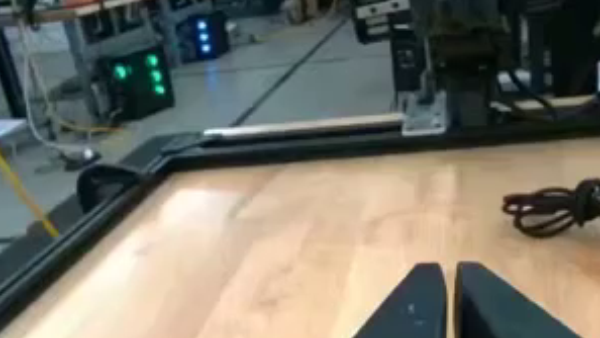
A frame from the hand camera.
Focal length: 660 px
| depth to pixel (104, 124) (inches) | 188.3 |
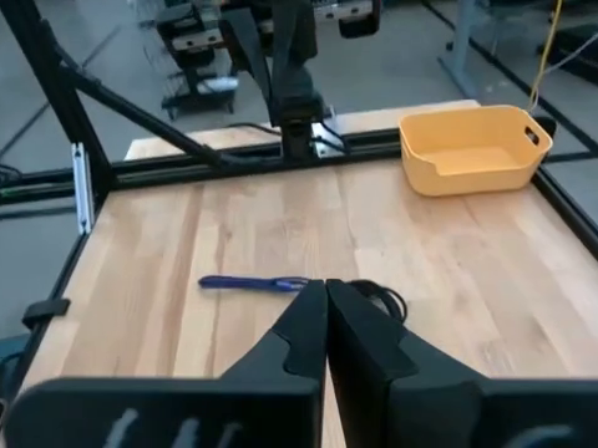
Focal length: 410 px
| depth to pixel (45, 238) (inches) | 77.6 |
